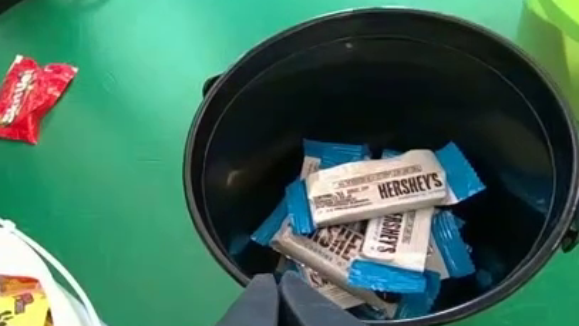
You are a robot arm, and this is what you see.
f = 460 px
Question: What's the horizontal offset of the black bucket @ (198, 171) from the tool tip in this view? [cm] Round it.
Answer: 3 centimetres left, approximately.

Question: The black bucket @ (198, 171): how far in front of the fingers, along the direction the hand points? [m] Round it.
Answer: About 0.10 metres.

